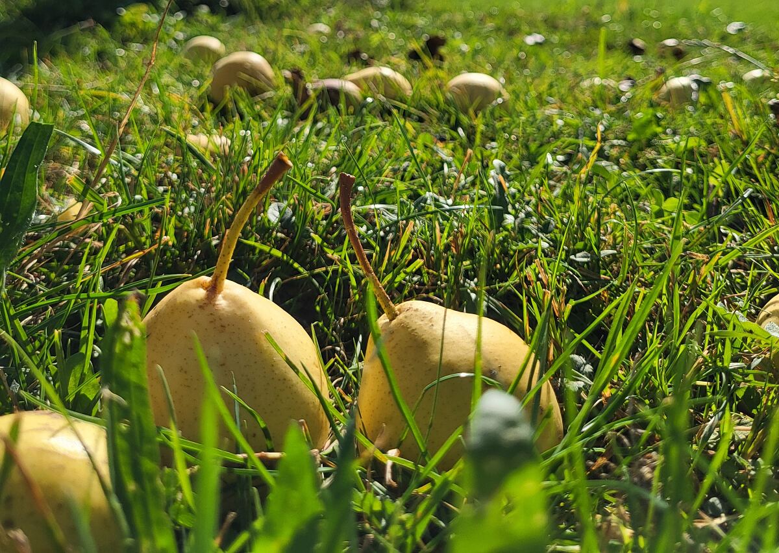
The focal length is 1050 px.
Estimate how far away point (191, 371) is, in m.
0.316
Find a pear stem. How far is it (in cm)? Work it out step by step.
Location: (358, 246)
Endpoints: (338, 176), (389, 319)
Span in pixels = sqrt((389 - 338)**2 + (319 - 176)**2) = 152 px
Actual span ~ 4.9 cm
Depth = focal length * actual span / span in pixels = 1050 * 4.9 / 152 = 33.8 cm
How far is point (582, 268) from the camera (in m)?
0.441
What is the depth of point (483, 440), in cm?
20.3
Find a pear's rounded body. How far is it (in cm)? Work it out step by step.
Location: (440, 363)
Endpoints: (361, 381), (548, 381)
Span in pixels = 548 - 361 = 187 px
Actual span ~ 5.8 cm
Depth = focal length * actual span / span in pixels = 1050 * 5.8 / 187 = 32.6 cm
